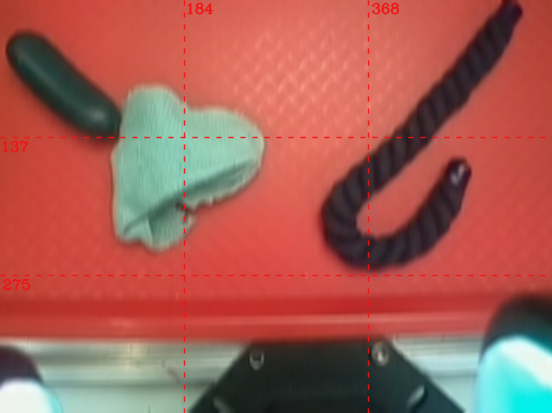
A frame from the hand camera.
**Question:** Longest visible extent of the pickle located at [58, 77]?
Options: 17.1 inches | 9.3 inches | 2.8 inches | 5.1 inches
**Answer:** 2.8 inches

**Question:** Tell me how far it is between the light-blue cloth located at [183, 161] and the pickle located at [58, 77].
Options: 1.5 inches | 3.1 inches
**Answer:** 3.1 inches

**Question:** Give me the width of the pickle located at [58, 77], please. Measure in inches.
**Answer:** 0.9 inches.

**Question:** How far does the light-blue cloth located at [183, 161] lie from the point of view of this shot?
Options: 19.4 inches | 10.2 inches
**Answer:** 10.2 inches

